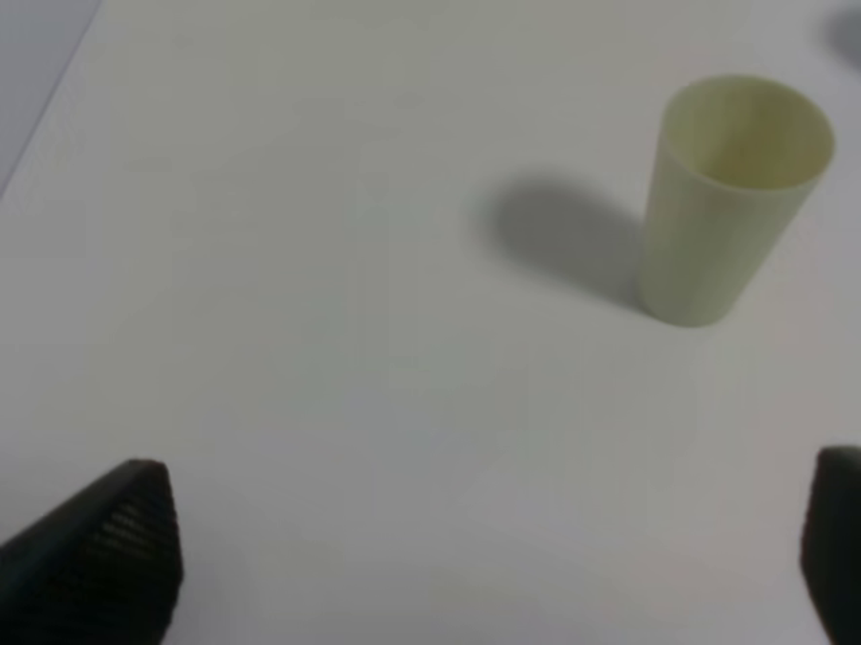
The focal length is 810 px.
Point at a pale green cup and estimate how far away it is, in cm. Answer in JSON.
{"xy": [735, 196], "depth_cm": 29.8}
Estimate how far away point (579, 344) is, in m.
0.38
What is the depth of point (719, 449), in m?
0.35
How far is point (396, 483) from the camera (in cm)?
34.2
